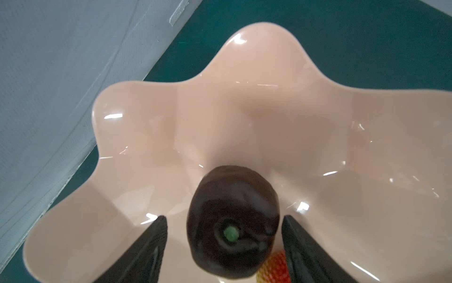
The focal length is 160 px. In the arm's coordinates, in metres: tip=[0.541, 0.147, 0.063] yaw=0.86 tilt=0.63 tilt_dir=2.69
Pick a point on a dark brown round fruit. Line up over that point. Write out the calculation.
Dark brown round fruit: at (232, 220)
Going straight down, the gripper lands at: (222, 230)
Offset right in the image ≈ 0.007 m
Offset up in the image ≈ 0.007 m
Image right, in the arm's axes = (cos(yaw), sin(yaw)) = (cos(0.86), sin(0.86)) = (0.652, 0.758)
Image up, in the arm's axes = (-sin(yaw), cos(yaw)) = (-0.758, 0.652)
Move = offset right × image right + offset up × image up = 0.007 × (0.652, 0.758) + 0.007 × (-0.758, 0.652) = (-0.001, 0.010) m
New position = tip + move = (0.541, 0.147) + (-0.001, 0.010) = (0.540, 0.157) m
Length of the move = √((-0.001)² + 0.010²) = 0.010 m
Lined up already (within 0.02 m)? 0.010 < 0.02, so yes
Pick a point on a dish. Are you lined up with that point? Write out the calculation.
Dish: at (220, 117)
Going straight down, the gripper lands at: (222, 230)
Offset right in the image ≈ -0.005 m
Offset up in the image ≈ 0.069 m
Image right, in the arm's axes = (cos(yaw), sin(yaw)) = (cos(0.86), sin(0.86)) = (0.652, 0.758)
Image up, in the arm's axes = (-sin(yaw), cos(yaw)) = (-0.758, 0.652)
Move = offset right × image right + offset up × image up = -0.005 × (0.652, 0.758) + 0.069 × (-0.758, 0.652) = (-0.056, 0.041) m
New position = tip + move = (0.541, 0.147) + (-0.056, 0.041) = (0.485, 0.188) m
Length of the move = √((-0.056)² + 0.041²) = 0.069 m
Lined up (within 0.02 m)? 0.069 ≥ 0.02, so no
